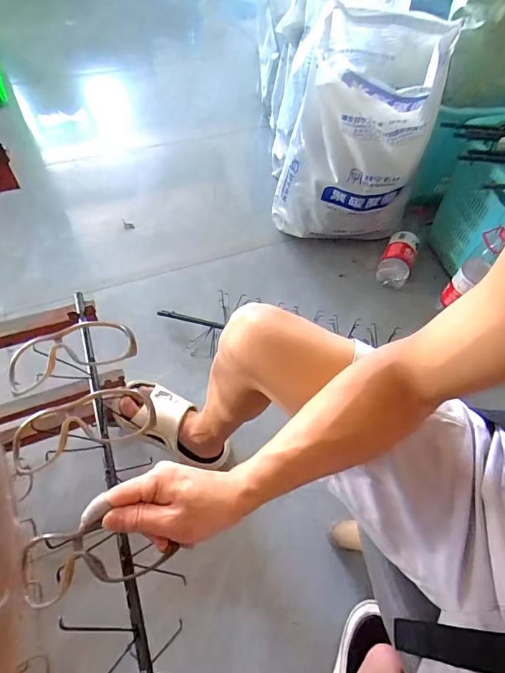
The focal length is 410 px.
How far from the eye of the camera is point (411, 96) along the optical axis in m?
0.754

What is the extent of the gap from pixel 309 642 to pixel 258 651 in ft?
0.280

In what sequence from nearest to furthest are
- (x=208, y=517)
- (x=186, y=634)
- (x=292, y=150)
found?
(x=208, y=517)
(x=186, y=634)
(x=292, y=150)

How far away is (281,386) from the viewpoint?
454 millimetres

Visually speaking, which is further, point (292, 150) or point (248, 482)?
point (292, 150)

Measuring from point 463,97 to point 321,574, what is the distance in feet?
4.034

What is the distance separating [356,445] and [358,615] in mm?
431

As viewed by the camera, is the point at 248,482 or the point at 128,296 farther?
the point at 128,296

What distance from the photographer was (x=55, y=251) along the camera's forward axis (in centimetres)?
110.0

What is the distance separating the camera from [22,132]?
149.7cm

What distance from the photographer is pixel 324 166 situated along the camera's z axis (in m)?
0.933

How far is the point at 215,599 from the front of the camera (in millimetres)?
713

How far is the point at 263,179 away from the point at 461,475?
1.287 metres

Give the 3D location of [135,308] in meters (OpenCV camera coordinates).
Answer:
(-0.297, -0.071, 1.046)

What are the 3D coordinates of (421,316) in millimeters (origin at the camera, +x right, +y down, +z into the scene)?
(440, -51, 1049)

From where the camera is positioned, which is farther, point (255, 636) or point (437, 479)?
point (255, 636)

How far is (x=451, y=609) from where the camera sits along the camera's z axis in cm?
41.4

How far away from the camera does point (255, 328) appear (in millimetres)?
454

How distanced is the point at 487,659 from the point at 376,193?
883 mm

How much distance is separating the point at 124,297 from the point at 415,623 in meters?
0.903

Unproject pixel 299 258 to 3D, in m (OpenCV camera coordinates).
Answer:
(0.134, -0.219, 1.142)

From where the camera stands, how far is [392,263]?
105.8 cm

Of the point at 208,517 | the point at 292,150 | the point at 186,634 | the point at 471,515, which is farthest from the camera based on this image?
the point at 292,150
